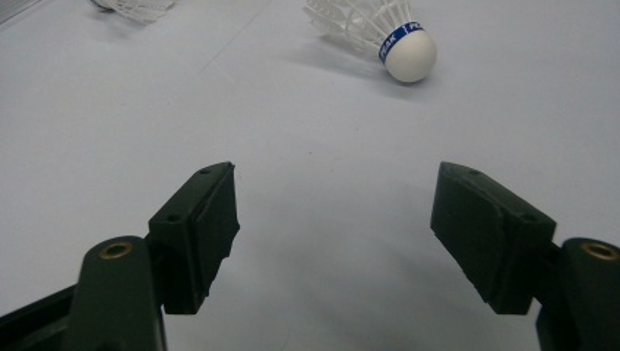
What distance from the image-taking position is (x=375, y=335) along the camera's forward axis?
104mm

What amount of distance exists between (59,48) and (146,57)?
93 mm

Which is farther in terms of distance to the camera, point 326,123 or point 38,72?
point 38,72

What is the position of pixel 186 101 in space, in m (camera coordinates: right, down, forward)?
(-0.074, -0.044, 0.191)

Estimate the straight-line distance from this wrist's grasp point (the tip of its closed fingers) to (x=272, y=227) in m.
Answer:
0.04

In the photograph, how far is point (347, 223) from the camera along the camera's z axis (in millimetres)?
129

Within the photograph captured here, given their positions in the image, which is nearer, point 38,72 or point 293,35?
point 293,35

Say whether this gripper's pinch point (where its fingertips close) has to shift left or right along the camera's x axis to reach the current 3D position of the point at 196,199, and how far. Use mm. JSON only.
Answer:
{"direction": "left", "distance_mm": 35}

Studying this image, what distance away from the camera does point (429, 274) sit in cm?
11.3

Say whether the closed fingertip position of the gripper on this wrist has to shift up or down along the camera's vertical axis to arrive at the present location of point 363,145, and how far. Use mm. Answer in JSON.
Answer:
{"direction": "up", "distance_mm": 21}

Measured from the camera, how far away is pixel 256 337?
0.11 m

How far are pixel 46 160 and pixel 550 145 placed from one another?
0.26 m

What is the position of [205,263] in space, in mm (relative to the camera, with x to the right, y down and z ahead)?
(-24, 20, 72)

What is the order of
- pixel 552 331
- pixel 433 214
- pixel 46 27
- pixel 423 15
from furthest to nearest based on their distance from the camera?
pixel 46 27
pixel 423 15
pixel 433 214
pixel 552 331

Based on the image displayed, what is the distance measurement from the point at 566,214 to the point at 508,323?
5.0 centimetres

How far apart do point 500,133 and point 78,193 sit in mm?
207

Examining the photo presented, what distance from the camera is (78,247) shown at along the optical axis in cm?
14.0

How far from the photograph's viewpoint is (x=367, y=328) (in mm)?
105

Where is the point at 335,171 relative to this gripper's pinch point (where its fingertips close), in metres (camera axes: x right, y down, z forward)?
(0.003, -0.008, 0.033)

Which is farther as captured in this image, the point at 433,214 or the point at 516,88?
the point at 516,88

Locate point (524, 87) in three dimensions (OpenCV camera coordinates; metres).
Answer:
(0.109, -0.045, 0.161)

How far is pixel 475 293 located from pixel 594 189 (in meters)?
0.07

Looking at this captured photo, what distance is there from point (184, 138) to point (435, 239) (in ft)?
0.44

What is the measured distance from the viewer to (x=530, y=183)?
12.8cm

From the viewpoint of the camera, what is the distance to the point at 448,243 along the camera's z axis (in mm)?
89

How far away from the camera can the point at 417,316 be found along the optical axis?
10.5 centimetres

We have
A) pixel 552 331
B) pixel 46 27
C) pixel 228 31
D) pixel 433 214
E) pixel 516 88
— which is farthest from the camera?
pixel 46 27
